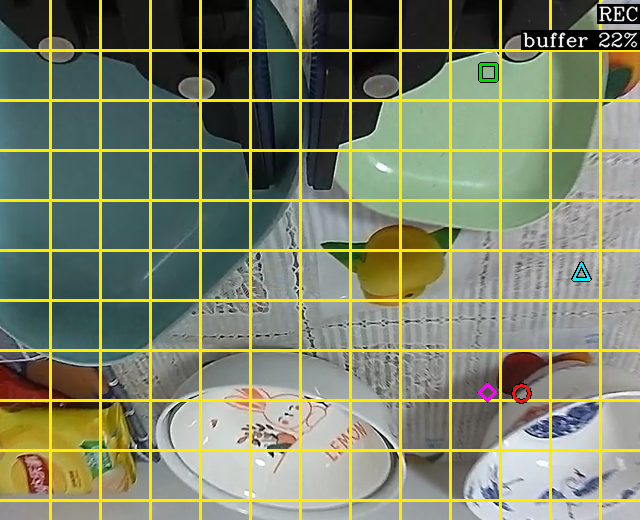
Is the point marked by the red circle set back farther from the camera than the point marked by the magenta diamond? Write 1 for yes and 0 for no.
0

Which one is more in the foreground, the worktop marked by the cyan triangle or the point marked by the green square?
The point marked by the green square.

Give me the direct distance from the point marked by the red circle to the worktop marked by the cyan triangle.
About 9.4 cm.

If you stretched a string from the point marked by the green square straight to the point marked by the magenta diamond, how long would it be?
About 24.7 cm.

